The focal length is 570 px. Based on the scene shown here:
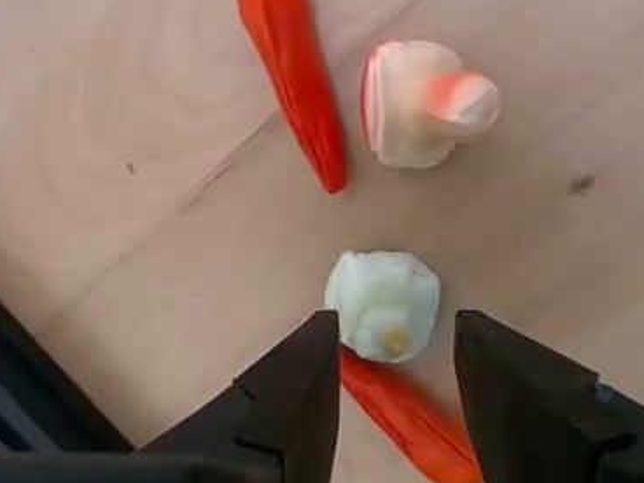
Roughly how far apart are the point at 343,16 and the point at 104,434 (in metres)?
0.134

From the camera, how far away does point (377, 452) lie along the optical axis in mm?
157

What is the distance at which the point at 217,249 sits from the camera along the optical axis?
152 millimetres

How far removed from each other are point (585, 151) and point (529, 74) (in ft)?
0.072

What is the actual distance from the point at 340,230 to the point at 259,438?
0.287ft

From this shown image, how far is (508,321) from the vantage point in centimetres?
14.2

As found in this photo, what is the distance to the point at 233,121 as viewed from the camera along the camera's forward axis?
14.4 cm

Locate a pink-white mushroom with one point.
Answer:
[422,102]

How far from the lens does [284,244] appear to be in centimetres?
14.8

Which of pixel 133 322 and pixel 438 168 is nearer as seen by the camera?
pixel 438 168

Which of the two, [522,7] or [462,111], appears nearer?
[462,111]

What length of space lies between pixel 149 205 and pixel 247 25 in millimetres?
54

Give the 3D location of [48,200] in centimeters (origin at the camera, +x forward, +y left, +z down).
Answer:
(15.9, 7.5, -1.1)

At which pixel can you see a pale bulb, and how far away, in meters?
(384,305), 0.133 meters

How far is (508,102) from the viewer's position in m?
0.130

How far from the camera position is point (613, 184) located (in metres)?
0.129

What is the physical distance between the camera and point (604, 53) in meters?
0.123

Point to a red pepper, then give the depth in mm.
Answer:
[291,62], 130 mm

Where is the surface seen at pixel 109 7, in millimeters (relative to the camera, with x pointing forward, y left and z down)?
(143, 53, -58)

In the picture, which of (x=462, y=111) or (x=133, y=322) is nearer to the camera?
(x=462, y=111)
